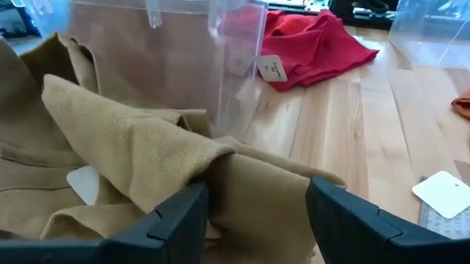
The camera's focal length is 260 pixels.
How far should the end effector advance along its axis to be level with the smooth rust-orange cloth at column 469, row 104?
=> approximately 228 millimetres
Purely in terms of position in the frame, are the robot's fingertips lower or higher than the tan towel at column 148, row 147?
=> lower
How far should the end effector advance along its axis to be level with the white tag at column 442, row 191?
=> approximately 105 millimetres
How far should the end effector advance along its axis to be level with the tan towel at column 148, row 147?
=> approximately 15 millimetres
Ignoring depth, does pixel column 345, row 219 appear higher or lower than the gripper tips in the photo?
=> lower
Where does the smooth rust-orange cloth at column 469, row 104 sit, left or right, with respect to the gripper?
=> right
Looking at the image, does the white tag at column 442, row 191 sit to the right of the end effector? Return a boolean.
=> true
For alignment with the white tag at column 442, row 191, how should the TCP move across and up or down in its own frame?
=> 178 millimetres right, then 62 millimetres down
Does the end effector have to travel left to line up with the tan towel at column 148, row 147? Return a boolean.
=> true
